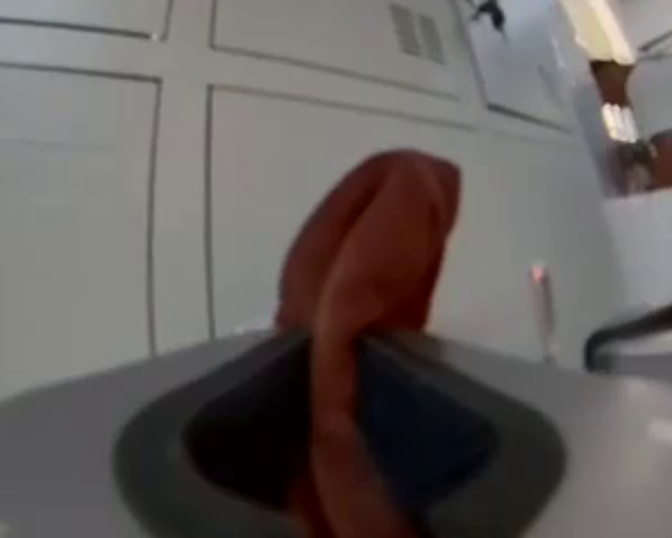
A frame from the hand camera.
In terms of distance to the camera, which is greater: the cloth at (x=359, y=328) or point (x=269, y=157)?

point (x=269, y=157)

Would you say point (x=611, y=284) is behind point (x=214, y=32), depth-wise, from the camera's view? Reply YES or NO.

YES

What is the distance between point (x=611, y=284) and the cloth at (x=359, y=328), measured point to point in inches? Digits only.

21.3

Calculate the distance from point (x=303, y=139) to point (x=214, y=32). (Unit: inches) Digits only.

3.8

Let me check the distance from point (x=561, y=173) to point (x=87, y=355). (Unit: inches) Digits only.

20.5

I need the actual distance from point (x=269, y=157) to point (x=343, y=255), not the on-screen one. (Unit: inches) Digits only.

4.7

Depth reading at point (x=87, y=355) in inches? Digits only.

6.0

From this vantage point, how far off is point (x=303, y=139) in inches? Digits only.

8.4

